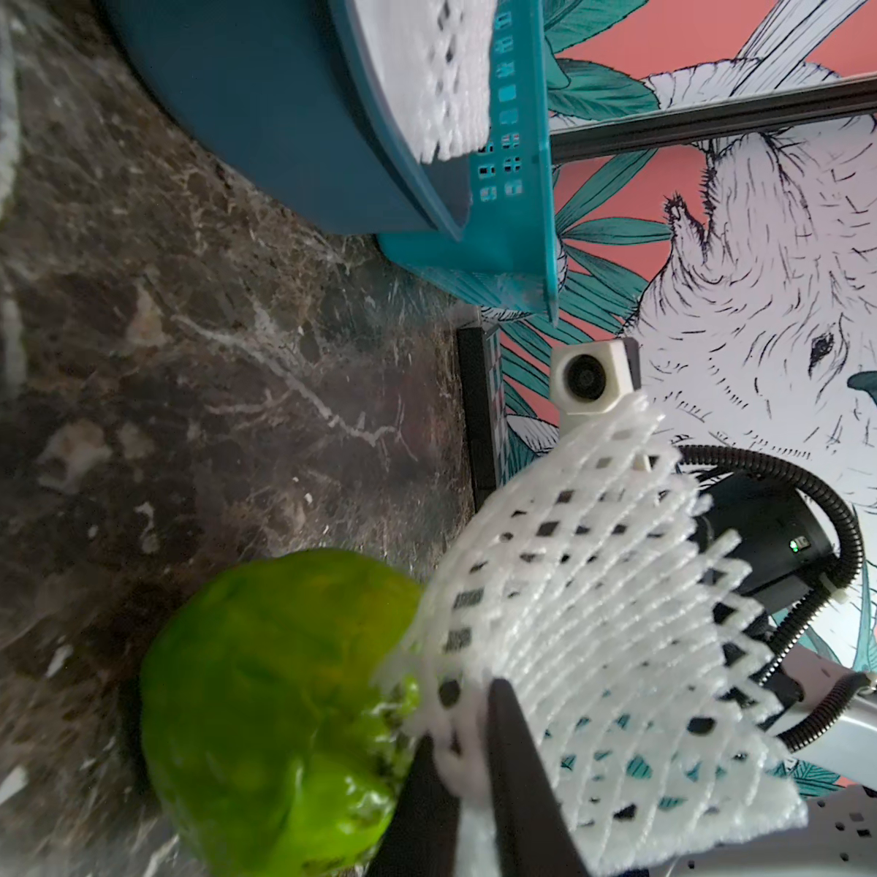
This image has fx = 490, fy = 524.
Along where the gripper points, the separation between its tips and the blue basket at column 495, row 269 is 22.3 cm.
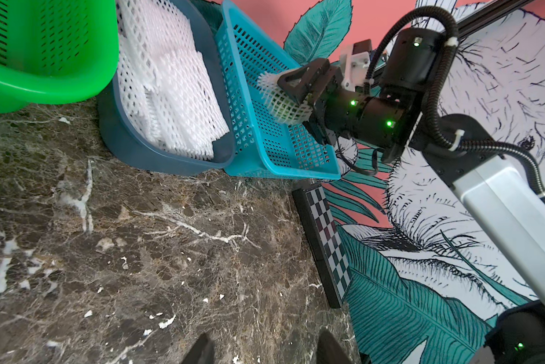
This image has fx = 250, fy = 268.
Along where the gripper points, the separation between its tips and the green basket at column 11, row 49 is 19.1 cm.
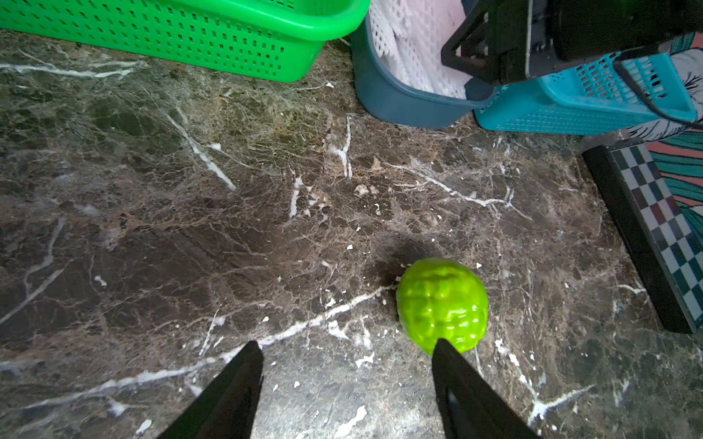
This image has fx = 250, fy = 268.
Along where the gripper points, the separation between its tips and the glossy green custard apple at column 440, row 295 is 7.9 cm.
